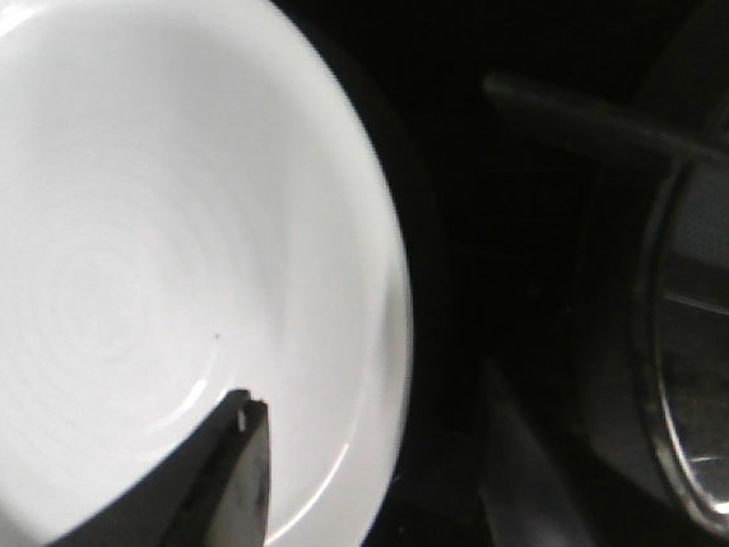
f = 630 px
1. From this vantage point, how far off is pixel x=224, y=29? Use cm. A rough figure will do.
14 cm
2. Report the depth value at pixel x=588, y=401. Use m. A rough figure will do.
0.14 m
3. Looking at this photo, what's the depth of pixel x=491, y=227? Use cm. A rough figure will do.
15 cm
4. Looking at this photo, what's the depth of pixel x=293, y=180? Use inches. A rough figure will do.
6 in
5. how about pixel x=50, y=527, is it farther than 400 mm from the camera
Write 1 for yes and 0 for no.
0
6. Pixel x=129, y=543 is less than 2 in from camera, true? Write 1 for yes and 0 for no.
0
